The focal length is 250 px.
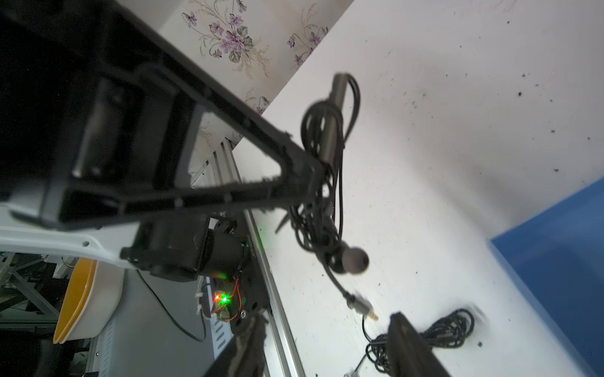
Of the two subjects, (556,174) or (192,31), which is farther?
(192,31)

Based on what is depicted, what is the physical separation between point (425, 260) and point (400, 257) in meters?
0.025

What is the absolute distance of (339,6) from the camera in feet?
1.783

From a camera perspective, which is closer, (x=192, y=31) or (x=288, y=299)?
(x=288, y=299)

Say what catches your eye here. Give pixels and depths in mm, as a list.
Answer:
- braided black earphones [444, 329]: 196 mm

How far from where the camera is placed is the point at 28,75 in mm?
69

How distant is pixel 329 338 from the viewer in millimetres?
271

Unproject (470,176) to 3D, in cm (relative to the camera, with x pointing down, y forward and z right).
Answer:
(-1.1, 23.4, 16.7)

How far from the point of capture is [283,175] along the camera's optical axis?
92mm

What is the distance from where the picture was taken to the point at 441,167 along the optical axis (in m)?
0.256

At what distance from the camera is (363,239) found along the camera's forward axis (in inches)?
11.23

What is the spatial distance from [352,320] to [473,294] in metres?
0.118

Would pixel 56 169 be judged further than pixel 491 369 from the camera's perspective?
No

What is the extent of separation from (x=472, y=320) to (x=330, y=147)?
0.190m

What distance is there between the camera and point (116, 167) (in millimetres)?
82

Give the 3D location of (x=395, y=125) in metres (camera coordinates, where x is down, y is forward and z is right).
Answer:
(-0.077, 0.315, 0.122)

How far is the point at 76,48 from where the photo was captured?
2.80 inches

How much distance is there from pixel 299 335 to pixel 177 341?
265mm
